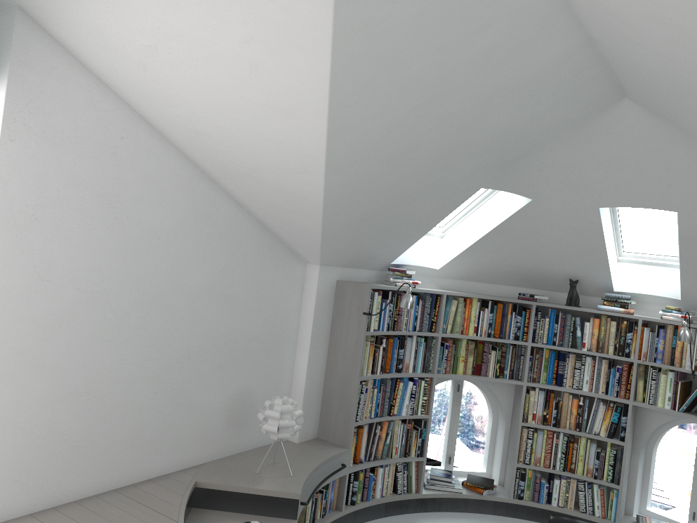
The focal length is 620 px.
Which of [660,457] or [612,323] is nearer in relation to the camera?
[612,323]

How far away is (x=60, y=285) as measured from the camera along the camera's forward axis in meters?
3.38

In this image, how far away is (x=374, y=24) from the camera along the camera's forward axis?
96.6 inches

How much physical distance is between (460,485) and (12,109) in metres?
4.99

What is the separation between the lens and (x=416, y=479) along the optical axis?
19.1ft

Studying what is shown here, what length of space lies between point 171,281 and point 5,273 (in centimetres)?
107

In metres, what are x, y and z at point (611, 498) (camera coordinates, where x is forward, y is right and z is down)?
(5.77, 2.40, 2.17)

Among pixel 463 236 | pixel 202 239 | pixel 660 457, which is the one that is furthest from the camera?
pixel 660 457

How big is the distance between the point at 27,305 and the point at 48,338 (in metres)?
0.23

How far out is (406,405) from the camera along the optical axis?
5.67 meters

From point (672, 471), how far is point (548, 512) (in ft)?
76.1

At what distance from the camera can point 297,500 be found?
4.13m

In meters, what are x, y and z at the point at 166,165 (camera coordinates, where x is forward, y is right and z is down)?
(3.87, -1.14, -0.60)

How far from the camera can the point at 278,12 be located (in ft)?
7.89

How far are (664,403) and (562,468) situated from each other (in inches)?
43.4

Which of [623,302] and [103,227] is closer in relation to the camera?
[103,227]

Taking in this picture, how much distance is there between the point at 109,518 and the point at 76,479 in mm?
329

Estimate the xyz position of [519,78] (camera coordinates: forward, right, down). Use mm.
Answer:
(3327, 919, -987)

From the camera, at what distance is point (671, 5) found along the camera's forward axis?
2.01 meters

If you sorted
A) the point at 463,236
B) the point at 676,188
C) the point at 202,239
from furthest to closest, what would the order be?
the point at 463,236 → the point at 676,188 → the point at 202,239

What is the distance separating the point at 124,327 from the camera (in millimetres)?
3754

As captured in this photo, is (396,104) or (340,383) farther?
(340,383)

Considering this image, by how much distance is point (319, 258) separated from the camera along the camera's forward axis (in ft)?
16.4
